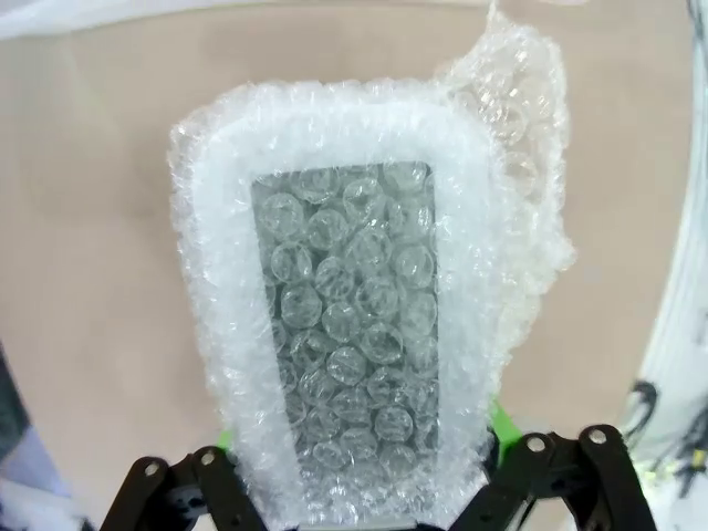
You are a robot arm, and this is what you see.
Does the gap between the lens and point <125, 282> exceed 100 mm? Reply YES or NO.

YES.

Of point <164, 83> and point <528, 445>, which lies nearer to the camera?

Point <528, 445>.

Depth to point <189, 86>, please. (Unit: millimetres)

~204 mm.

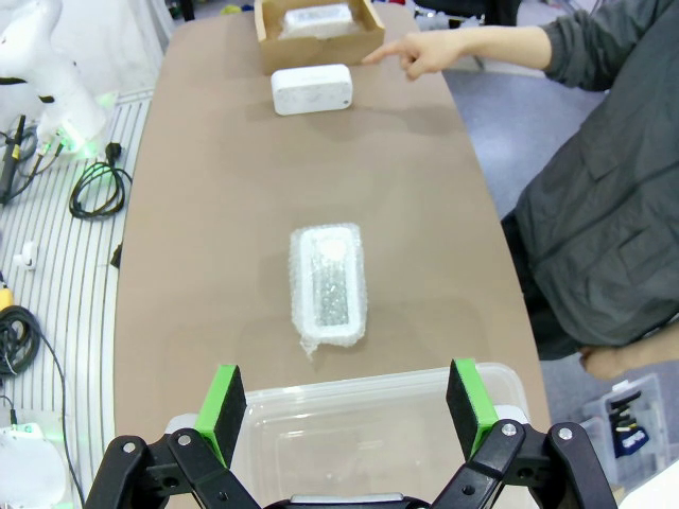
Does the gap between the lens and point <593, 406> exceed 500 mm? Reply YES or NO.

YES.

Of point <518, 82> and point <545, 228>, which lies nearer to the camera?

Point <545, 228>.

Depth to point <395, 139>, please. (Unit: millimetres)

~640 mm.

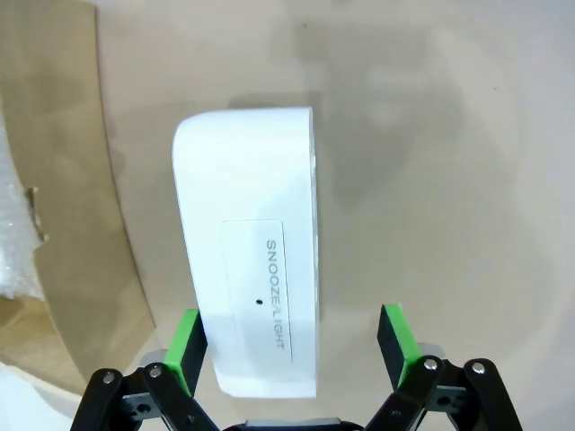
Does the gap between the lens and point <294, 49> exceed 90 mm? Reply YES or NO.

YES.

Of point <566, 234> and point <197, 321>, which lies nearer to the camera?

Point <197, 321>.

Depth to point <9, 213>, please. (Unit: millimetres)

~178 mm.

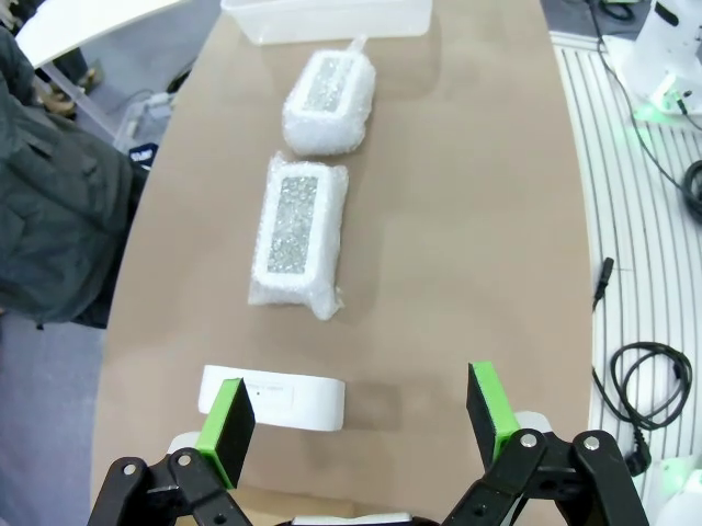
Does the gap between the lens and point <420, 439> exceed 900 mm? Reply YES or NO.

NO.

Of point <88, 117> and point <54, 284>, which lies nearer to the camera?

Point <54, 284>.

Depth to point <274, 183>, please. (Unit: millimetres)

~423 mm.

